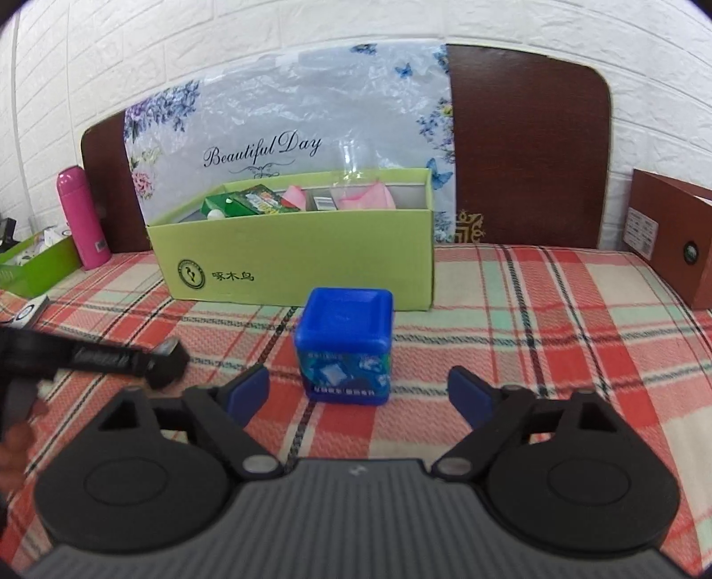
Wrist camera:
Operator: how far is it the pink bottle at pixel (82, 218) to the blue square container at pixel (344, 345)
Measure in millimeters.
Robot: 575
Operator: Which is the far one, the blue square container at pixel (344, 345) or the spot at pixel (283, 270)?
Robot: spot at pixel (283, 270)
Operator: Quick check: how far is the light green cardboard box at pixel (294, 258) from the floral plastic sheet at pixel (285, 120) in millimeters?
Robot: 206
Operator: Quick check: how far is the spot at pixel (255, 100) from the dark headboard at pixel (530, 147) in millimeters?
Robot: 339
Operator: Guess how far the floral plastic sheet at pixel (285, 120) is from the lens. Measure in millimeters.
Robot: 362
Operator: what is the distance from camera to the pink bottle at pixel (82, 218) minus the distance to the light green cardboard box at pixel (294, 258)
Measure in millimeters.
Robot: 166
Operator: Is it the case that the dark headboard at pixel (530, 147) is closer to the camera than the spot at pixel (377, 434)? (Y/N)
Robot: N
